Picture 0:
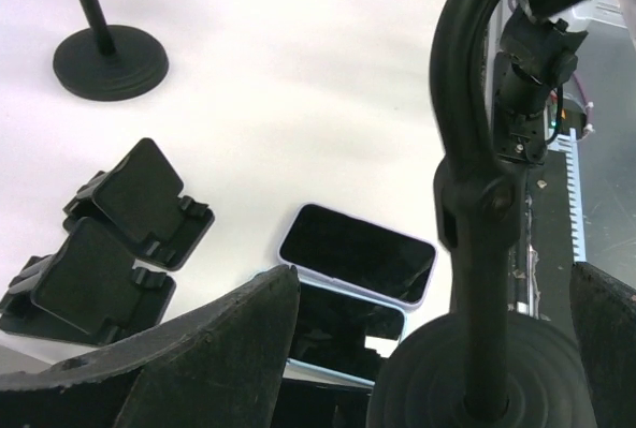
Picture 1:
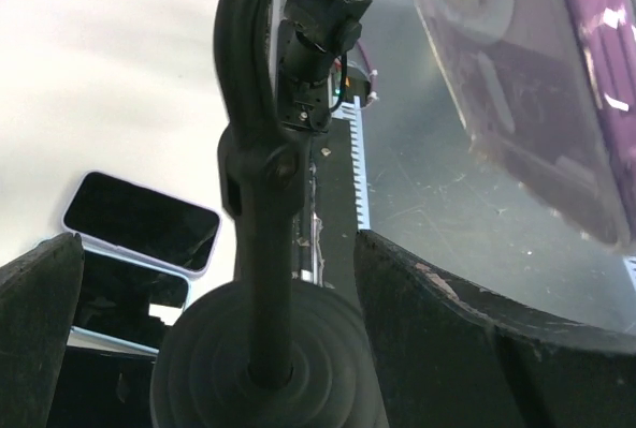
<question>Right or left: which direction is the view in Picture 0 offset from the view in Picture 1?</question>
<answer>left</answer>
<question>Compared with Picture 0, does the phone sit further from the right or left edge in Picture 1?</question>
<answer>right</answer>
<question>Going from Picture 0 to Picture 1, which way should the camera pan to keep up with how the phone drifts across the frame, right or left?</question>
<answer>left</answer>
